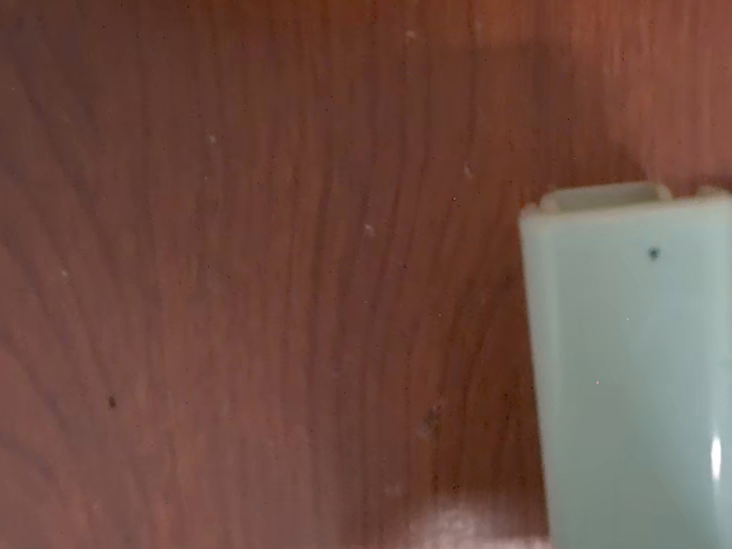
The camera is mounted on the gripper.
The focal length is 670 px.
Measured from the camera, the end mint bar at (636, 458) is 8.1 centimetres away.
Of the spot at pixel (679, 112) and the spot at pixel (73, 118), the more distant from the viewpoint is the spot at pixel (73, 118).
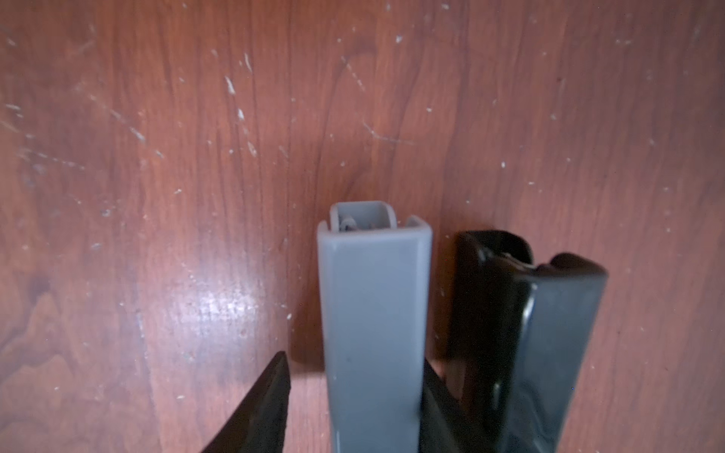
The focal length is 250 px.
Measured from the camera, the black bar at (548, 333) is 6.7 centimetres away.
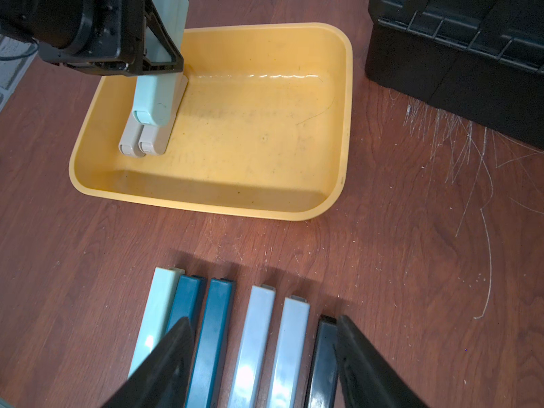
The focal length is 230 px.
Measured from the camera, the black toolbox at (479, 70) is 24.0 centimetres away.
